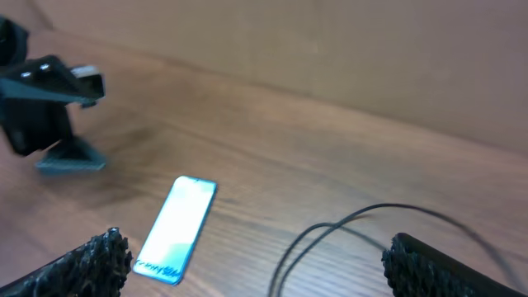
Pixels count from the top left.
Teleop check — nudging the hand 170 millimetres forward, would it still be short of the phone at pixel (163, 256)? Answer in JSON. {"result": true}
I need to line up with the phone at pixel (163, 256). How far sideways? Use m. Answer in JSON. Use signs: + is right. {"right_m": -0.143}
